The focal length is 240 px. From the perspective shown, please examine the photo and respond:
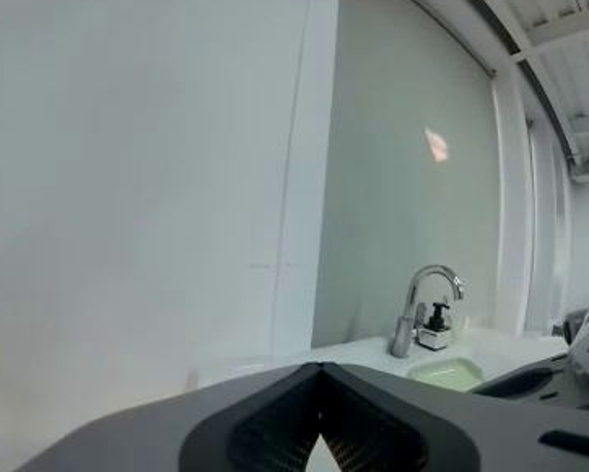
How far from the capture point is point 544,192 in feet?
5.948

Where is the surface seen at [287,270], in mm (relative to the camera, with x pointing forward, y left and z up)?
(508, 16, -73)

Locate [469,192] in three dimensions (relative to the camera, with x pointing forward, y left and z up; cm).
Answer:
(114.3, -95.6, 24.2)

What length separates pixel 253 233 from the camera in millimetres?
478

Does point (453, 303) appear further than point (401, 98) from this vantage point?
Yes

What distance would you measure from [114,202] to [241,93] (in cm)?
31.9

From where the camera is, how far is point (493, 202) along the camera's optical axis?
1.319 meters

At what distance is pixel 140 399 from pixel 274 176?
51.2 centimetres

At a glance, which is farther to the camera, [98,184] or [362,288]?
[362,288]

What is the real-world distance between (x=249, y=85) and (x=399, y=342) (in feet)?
2.363

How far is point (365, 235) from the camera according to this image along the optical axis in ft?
2.577

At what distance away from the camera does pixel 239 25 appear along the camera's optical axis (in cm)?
45.4

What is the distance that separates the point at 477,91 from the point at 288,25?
1589mm

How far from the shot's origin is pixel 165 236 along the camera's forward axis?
0.410 m

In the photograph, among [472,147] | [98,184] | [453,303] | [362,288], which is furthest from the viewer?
[472,147]

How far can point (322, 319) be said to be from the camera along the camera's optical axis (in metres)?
0.712

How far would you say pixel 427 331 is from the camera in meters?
0.645
